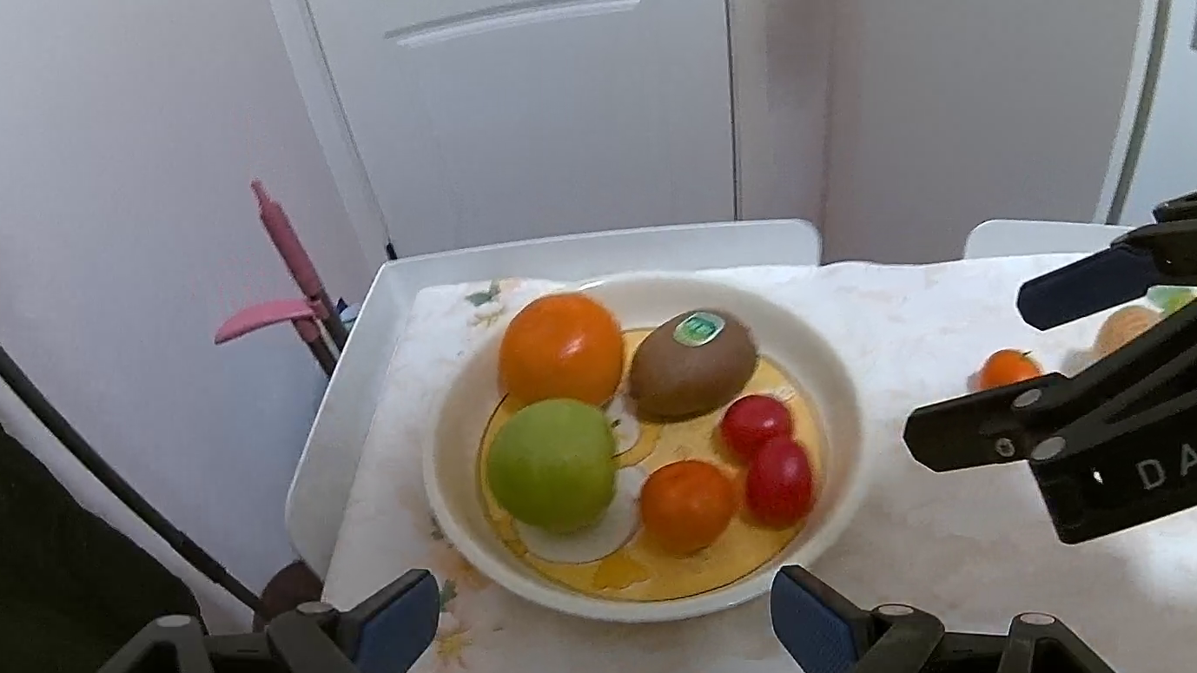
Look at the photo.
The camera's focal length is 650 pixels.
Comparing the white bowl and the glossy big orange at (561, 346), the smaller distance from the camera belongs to the glossy big orange.
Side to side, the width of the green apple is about 5.1 cm.
